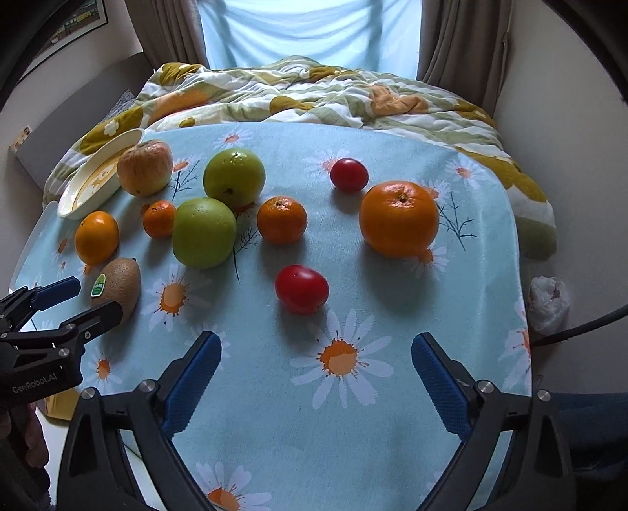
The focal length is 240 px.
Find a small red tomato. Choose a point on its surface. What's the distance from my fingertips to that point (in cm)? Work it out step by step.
Where the fingertips would meet: at (316, 335), depth ≈ 12.9 cm
Small red tomato: at (302, 288), depth ≈ 14.2 cm
Ahead = object depth − fingertip depth = 14.2 − 12.9 = 1.3 cm
Right of the fingertips ≈ -0.8 cm
Down from the fingertips ≈ -2.5 cm
Distance = √(ahead² + right² + down²) = √(1.3² + (-0.8)² + (-2.5)²) = 2.9 cm
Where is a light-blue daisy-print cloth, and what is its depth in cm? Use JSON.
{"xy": [314, 412], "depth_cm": 12.7}
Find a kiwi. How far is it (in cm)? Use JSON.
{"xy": [118, 281], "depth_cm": 14.4}
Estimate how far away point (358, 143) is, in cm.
24.9
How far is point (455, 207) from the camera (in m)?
0.198
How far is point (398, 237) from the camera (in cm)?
14.6
